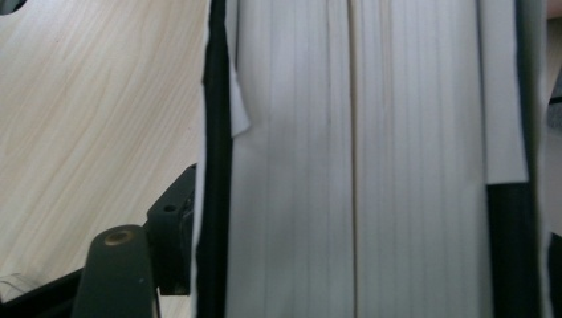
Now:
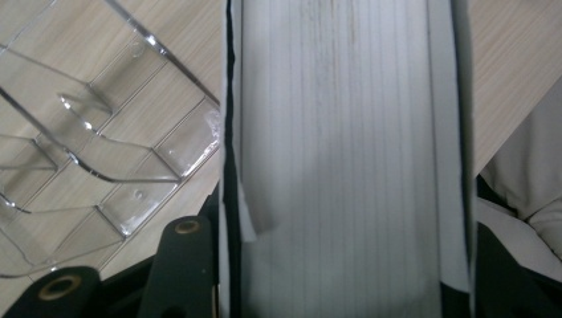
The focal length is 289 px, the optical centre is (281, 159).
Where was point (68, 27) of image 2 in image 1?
out of view
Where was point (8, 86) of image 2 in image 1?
out of view
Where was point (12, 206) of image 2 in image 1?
out of view
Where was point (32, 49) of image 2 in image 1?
out of view
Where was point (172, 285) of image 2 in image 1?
on the gripper
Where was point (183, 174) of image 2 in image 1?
out of view
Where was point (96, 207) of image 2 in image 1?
out of view
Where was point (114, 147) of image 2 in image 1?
out of view
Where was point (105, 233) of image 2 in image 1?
out of view
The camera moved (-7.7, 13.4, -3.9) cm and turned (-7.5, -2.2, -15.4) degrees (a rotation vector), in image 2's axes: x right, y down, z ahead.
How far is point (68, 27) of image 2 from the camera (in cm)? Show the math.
Same point in image 1: out of view, so can't triangulate
Estimated depth ≈ 29.6 cm
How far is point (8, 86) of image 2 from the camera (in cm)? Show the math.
Same point in image 1: out of view, so can't triangulate
Estimated depth ≈ 29.2 cm
